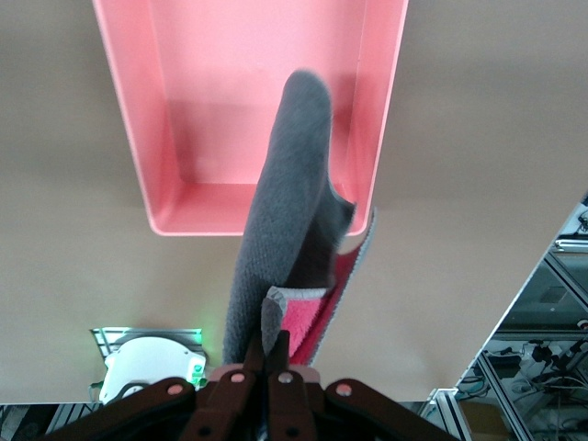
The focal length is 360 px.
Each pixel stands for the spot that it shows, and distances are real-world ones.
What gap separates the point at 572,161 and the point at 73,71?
639mm

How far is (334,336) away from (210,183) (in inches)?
15.70

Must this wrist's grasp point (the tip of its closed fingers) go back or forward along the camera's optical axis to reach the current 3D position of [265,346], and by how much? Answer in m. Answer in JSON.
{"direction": "back", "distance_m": 0.023}

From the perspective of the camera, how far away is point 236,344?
0.504 feet

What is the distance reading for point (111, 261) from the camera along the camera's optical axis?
552 mm

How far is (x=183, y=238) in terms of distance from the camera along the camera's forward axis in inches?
20.98

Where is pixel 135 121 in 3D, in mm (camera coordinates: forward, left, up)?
(334, 152, 95)

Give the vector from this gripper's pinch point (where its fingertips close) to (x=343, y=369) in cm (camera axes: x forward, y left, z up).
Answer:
(60.5, -11.2, -26.1)

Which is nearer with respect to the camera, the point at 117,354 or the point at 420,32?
the point at 420,32

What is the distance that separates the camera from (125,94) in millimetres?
312

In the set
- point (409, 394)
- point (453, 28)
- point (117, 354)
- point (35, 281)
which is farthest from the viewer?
point (409, 394)

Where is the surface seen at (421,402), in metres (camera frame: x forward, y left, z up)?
(0.871, -0.308, -0.447)

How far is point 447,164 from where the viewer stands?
0.480 meters

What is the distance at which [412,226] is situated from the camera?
1.771 feet

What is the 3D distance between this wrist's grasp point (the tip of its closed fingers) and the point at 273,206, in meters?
0.067

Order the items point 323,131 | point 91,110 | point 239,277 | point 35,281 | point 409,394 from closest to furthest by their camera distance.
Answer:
1. point 239,277
2. point 323,131
3. point 91,110
4. point 35,281
5. point 409,394

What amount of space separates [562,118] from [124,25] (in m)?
0.509

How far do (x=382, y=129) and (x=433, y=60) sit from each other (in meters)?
0.131

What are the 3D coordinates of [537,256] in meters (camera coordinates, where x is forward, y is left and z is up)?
(0.591, -0.405, -0.058)

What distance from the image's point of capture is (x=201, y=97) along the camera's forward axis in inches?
16.19

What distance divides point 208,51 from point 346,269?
30.3cm

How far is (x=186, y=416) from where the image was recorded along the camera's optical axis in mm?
107

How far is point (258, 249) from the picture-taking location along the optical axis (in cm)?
16.2

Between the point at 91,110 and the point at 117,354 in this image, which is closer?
the point at 91,110

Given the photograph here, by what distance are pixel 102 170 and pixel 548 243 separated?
2.234 ft

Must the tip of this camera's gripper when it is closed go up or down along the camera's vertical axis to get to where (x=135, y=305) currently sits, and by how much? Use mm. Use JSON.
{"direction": "down", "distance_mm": 85}

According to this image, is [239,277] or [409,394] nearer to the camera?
[239,277]
